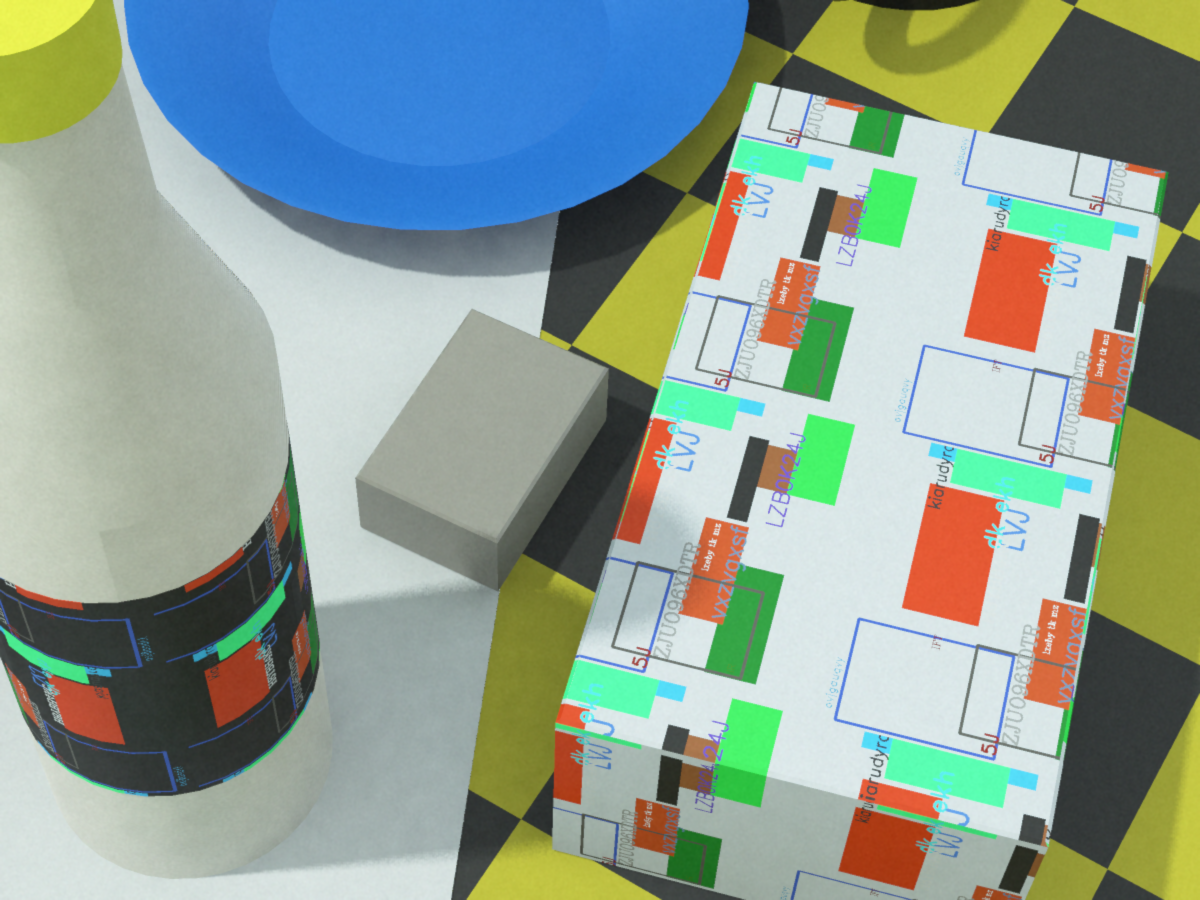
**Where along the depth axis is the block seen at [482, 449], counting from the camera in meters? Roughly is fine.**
about 0.53 m

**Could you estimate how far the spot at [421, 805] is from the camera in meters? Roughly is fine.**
about 0.51 m

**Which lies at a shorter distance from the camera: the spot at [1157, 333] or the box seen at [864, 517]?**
the box seen at [864, 517]

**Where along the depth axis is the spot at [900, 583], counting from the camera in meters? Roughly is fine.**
about 0.47 m

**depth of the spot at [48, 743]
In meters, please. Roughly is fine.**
about 0.46 m

